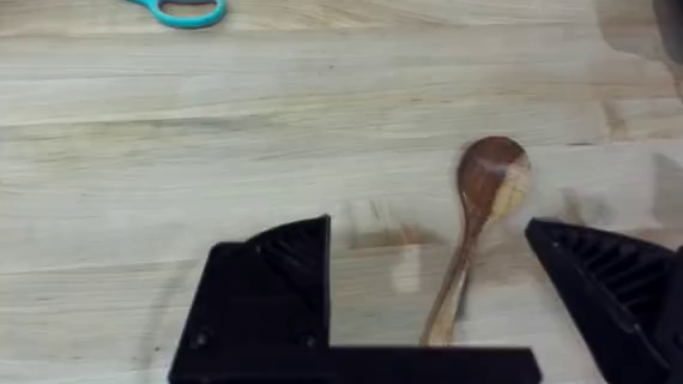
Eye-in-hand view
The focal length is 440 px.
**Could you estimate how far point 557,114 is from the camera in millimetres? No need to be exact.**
458 millimeters

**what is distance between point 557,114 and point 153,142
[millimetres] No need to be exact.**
408 millimeters

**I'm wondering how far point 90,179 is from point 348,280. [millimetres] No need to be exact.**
258 millimeters

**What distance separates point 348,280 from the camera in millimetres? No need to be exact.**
407 millimeters

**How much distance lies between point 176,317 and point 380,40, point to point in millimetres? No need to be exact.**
336 millimeters

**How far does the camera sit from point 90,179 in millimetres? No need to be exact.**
402 millimeters

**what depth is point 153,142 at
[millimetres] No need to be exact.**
414 millimeters

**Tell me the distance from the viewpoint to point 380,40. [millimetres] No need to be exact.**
456 millimeters

